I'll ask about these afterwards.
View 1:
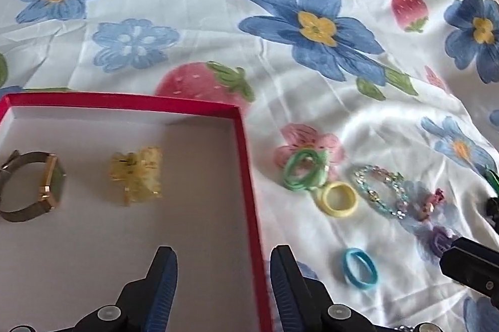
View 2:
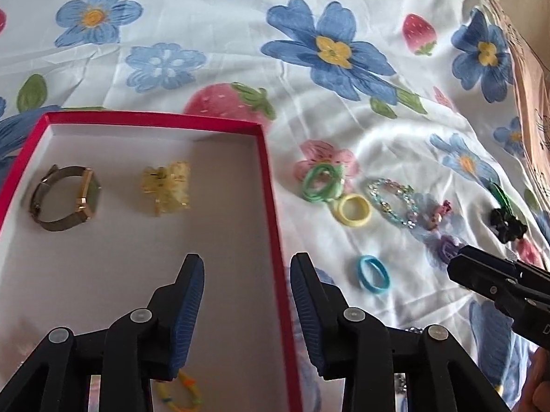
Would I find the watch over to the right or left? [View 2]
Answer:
left
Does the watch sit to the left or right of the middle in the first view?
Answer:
left
